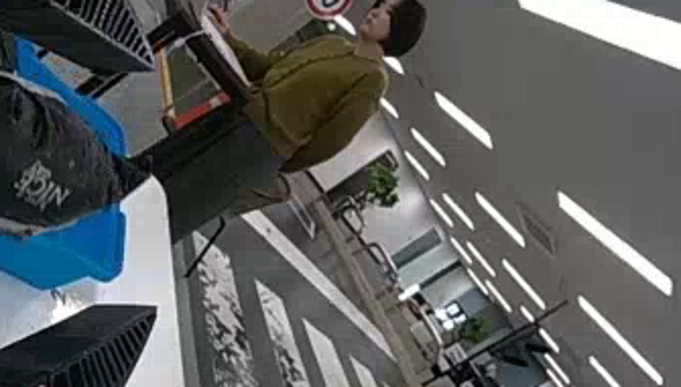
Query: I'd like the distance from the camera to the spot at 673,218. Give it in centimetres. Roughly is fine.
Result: approx. 321 cm
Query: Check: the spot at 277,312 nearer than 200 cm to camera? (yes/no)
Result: no
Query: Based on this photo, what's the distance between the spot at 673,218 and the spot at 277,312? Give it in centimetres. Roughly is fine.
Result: approx. 289 cm
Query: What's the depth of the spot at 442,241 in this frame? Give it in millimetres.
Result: approx. 7960 mm
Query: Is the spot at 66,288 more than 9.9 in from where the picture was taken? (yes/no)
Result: yes
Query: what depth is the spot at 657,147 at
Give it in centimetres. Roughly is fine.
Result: approx. 291 cm
